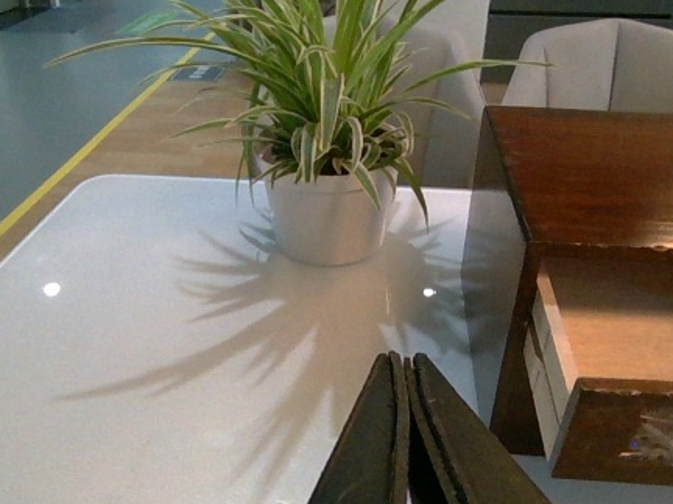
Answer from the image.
Prompt: What's the distance from my viewpoint to the point at x=326, y=428? Answer in a sentence.
Response: The distance between the lens and the point at x=326, y=428 is 533 mm.

Prompt: What's the distance from my viewpoint to the point at x=170, y=467? Answer in a sentence.
Response: The distance between the lens and the point at x=170, y=467 is 497 mm.

Prompt: What's the distance from my viewpoint to the potted spider plant @ x=329, y=128? Answer in a sentence.
Response: The distance between the lens and the potted spider plant @ x=329, y=128 is 527 mm.

